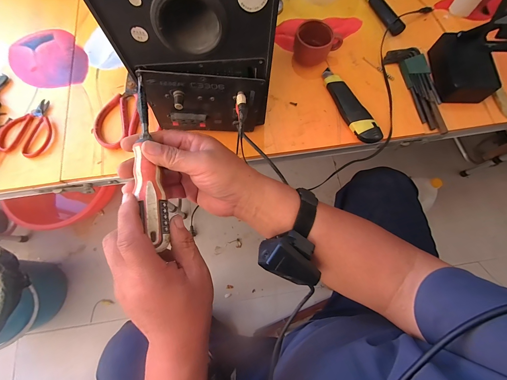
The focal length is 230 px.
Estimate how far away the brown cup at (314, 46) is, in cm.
40.6
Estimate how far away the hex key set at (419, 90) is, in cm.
40.5
